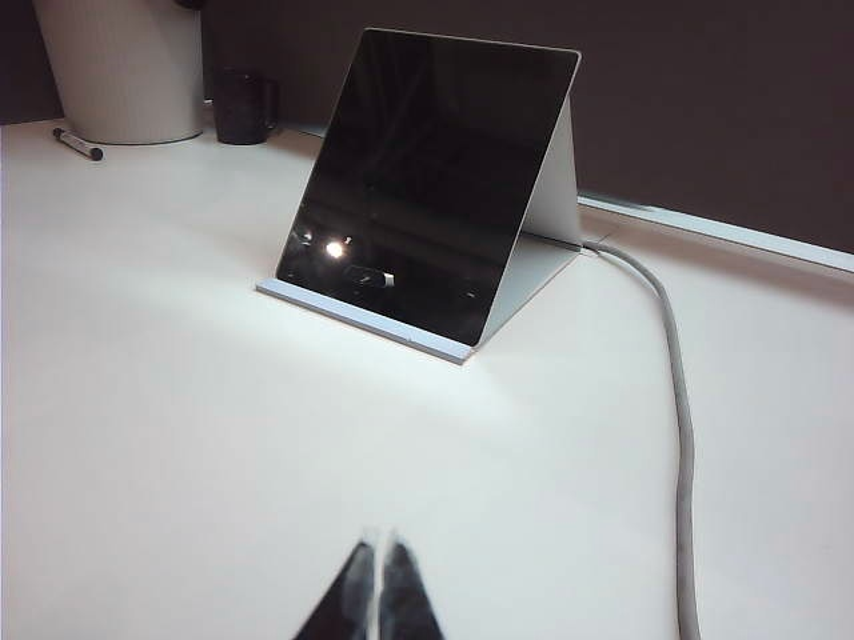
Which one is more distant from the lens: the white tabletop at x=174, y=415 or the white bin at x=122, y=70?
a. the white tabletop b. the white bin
b. the white bin
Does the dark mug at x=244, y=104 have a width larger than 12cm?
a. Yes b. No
b. No
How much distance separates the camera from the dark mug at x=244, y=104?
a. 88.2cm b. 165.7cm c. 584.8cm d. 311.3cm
a. 88.2cm
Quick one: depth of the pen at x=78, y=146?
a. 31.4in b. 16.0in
a. 31.4in
